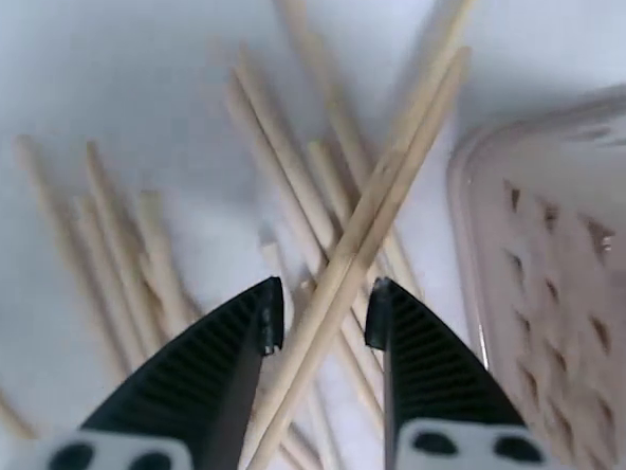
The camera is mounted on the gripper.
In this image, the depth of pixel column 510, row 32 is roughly 0.136 m.
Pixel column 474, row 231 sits 0.149 m from the camera.
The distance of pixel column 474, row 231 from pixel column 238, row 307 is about 0.076 m.
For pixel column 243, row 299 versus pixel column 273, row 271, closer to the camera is pixel column 243, row 299.
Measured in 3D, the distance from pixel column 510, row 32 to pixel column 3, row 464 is 0.217 m.
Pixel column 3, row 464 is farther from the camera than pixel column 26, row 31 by 0.037 m.
